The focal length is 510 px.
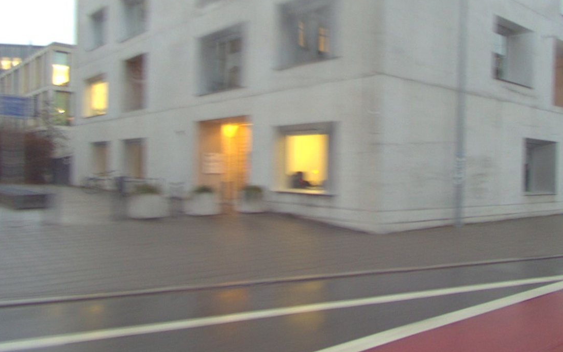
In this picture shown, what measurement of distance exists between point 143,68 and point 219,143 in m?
7.05

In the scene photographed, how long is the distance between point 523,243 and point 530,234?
5.14ft

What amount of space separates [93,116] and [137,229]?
19027 mm

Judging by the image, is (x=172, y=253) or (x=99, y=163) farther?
(x=99, y=163)

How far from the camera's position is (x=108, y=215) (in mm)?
13330

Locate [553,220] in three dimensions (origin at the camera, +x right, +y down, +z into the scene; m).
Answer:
(8.82, 1.39, 16.19)

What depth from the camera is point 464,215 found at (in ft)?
48.4

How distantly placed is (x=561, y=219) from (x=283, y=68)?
10.1m

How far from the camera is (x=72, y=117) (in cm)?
3094

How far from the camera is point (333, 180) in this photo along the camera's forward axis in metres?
13.9

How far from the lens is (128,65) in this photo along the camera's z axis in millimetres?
25348

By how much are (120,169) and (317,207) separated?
14263mm

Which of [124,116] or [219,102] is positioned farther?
[124,116]

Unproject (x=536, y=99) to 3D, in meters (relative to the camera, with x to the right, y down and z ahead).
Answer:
(8.91, -2.57, 17.49)

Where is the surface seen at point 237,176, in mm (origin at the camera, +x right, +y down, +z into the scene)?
(-1765, 14, 20743)

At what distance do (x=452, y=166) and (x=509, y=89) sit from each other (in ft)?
13.3

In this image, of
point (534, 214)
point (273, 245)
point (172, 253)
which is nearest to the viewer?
point (172, 253)

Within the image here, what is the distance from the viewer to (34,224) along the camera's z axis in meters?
11.6

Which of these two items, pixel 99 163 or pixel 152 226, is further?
pixel 99 163

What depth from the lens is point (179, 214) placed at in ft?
45.0

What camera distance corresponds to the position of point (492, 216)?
51.6ft

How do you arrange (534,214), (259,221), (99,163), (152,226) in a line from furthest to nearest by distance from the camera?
1. (99,163)
2. (534,214)
3. (259,221)
4. (152,226)

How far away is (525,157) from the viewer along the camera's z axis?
56.0ft
